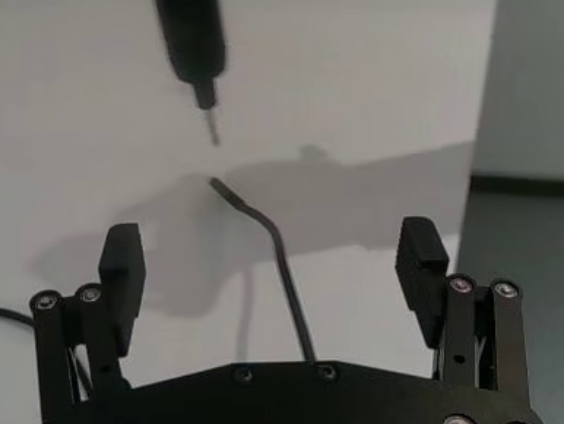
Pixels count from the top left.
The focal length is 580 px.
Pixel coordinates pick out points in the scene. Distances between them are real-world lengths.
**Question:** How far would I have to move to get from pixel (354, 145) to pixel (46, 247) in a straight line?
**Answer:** Straight line: 0.213 m.

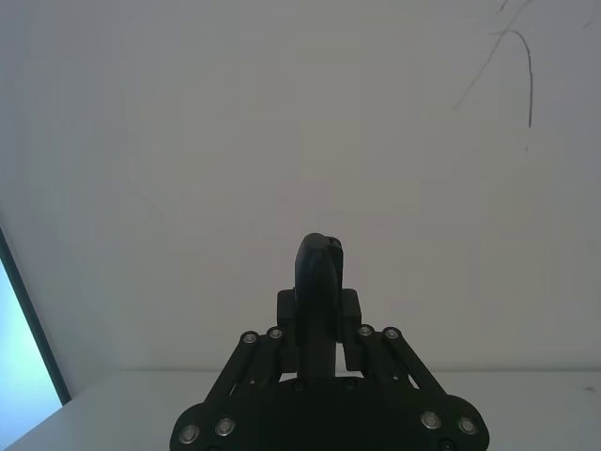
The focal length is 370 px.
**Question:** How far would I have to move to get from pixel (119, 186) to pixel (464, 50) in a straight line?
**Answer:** Straight line: 0.485 m.

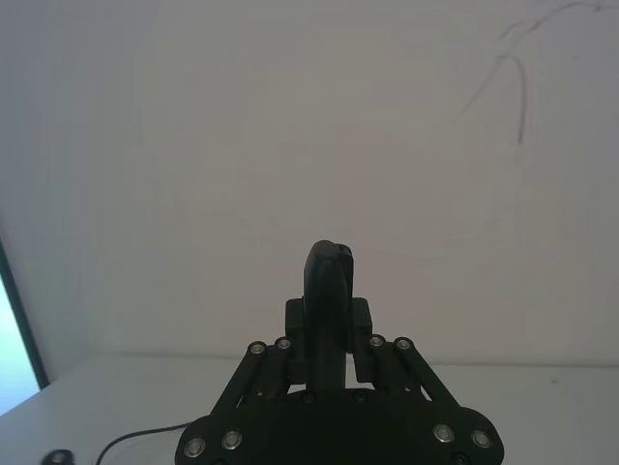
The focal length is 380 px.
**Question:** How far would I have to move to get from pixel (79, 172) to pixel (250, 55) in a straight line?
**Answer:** Straight line: 0.321 m.

